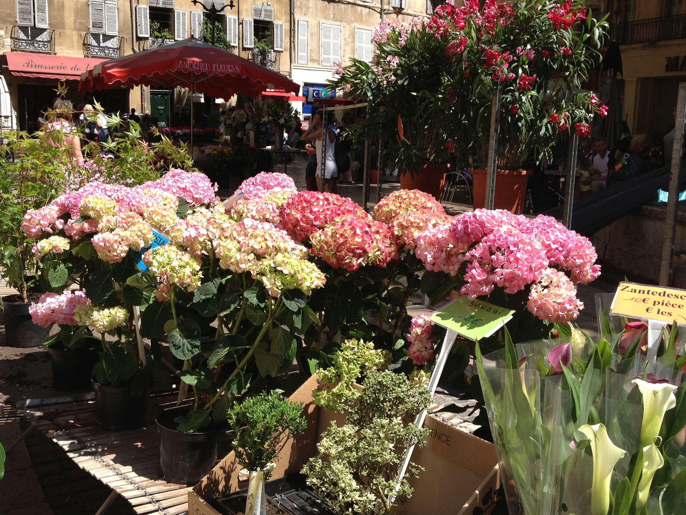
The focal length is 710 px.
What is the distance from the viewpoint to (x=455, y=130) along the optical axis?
5007 mm

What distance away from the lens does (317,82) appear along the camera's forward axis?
3202 centimetres

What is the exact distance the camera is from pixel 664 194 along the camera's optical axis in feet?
22.0

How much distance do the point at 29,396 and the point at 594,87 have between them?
36.8ft

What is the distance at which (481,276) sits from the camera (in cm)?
204

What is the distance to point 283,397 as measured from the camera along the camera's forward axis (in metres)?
2.21

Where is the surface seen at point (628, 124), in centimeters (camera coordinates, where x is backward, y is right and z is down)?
(-2353, 940, -436)

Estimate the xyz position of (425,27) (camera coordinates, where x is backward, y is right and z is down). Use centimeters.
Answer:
(-526, 61, -170)

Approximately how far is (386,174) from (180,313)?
45.5 feet

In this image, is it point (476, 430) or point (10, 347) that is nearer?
point (476, 430)

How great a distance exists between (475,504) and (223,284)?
1139 mm

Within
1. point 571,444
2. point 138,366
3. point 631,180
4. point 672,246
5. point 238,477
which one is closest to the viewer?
point 571,444

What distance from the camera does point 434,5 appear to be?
10.2 meters

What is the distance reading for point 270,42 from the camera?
30.2 m

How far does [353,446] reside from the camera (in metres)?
1.78

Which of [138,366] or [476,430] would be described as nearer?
[476,430]

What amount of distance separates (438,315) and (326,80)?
14.2 ft

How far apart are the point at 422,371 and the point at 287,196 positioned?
40.3 inches

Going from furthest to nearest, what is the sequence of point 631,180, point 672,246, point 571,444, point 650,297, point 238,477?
point 631,180
point 672,246
point 238,477
point 650,297
point 571,444

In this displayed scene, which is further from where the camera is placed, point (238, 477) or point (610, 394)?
point (238, 477)

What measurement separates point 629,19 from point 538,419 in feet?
84.9

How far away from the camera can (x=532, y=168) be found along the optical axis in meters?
9.29

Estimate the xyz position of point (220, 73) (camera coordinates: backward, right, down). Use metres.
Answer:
(-9.50, -1.65, -2.46)
